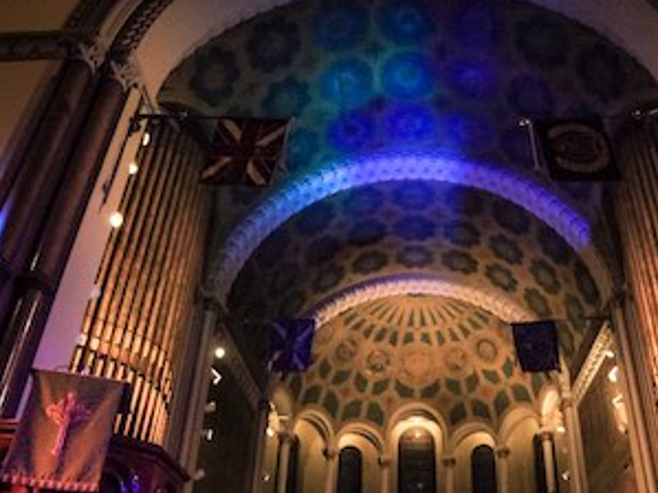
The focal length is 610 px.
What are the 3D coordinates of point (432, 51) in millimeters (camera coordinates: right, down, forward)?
(2216, -3966, 12828)

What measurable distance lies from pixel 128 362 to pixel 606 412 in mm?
10072

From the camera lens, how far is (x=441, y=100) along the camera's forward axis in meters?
13.5

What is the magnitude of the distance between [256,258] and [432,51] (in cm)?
636

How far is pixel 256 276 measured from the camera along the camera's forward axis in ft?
50.9

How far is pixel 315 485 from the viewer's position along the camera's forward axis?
20126 millimetres

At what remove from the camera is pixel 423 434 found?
70.6ft

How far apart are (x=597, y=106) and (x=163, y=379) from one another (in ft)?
31.5

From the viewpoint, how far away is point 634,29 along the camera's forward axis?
349 inches

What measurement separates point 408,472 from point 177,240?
13.2 metres

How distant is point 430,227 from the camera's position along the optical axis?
16707 millimetres

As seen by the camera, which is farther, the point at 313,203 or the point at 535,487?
the point at 535,487

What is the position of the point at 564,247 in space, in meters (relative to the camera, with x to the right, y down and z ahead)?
(5.84, 0.01, 14.37)

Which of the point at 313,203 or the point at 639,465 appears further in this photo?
the point at 313,203

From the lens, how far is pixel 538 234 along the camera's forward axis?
48.9ft

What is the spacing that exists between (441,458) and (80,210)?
17.0 meters

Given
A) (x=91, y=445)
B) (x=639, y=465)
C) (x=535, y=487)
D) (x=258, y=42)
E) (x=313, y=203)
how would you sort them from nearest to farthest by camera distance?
(x=91, y=445) → (x=639, y=465) → (x=258, y=42) → (x=313, y=203) → (x=535, y=487)

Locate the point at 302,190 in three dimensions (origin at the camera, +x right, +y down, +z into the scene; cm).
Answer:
(-49, -124, 1443)

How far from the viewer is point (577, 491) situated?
13.6 metres

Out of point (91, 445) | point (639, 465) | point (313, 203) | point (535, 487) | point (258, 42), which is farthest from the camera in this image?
point (535, 487)

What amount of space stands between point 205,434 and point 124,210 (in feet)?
15.6

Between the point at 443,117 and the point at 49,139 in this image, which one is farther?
the point at 443,117

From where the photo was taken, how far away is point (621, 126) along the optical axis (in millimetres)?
11944
